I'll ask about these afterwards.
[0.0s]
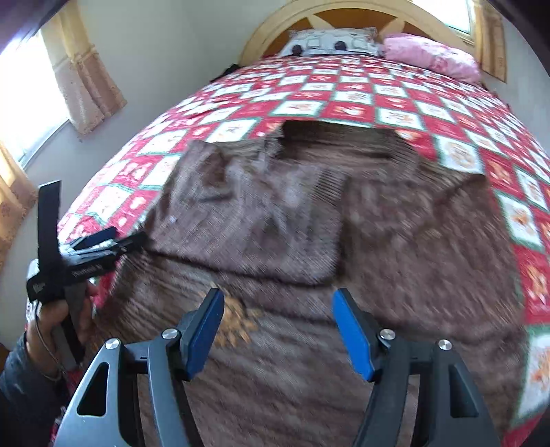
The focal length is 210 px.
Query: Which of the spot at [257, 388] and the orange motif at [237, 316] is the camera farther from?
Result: The orange motif at [237, 316]
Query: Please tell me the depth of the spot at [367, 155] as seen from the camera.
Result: 8.6 inches
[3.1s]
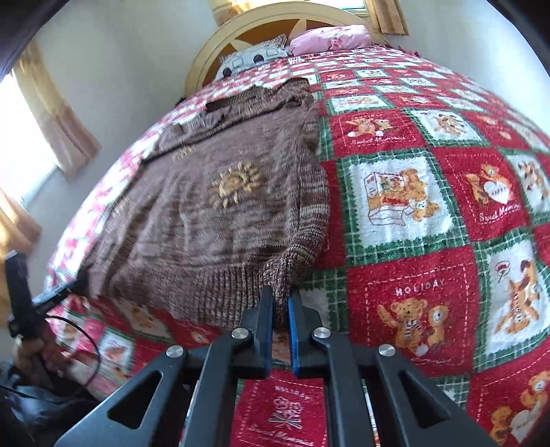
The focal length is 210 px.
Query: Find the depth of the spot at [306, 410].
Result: 4.9 inches
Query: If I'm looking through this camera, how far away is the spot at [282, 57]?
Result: 42.4 inches
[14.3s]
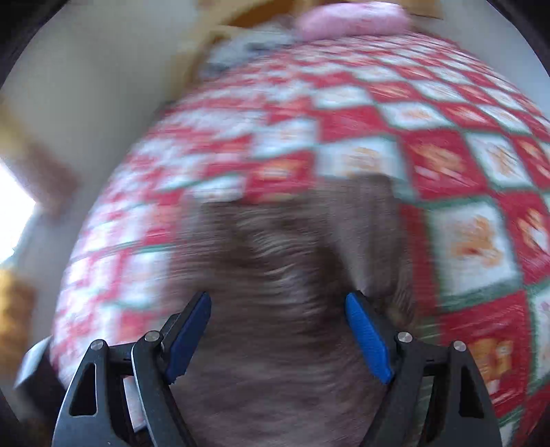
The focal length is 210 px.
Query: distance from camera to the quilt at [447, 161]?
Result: 6.0 inches
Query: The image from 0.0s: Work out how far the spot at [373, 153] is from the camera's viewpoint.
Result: 8.4 inches
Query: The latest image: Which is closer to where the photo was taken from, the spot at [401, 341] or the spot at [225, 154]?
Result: The spot at [401, 341]
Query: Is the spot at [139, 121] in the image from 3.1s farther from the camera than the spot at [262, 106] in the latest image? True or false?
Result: True
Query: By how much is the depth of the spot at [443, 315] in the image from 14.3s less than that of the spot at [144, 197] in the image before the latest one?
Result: 6.6 inches
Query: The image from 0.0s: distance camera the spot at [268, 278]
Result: 6.1 inches
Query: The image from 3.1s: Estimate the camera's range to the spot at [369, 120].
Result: 7.5 inches
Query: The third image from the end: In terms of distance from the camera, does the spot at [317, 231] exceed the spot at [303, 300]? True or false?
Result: True
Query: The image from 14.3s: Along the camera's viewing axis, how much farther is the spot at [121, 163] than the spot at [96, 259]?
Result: 38.5 inches
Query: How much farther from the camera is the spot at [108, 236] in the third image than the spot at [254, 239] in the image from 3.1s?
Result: 9.6 inches
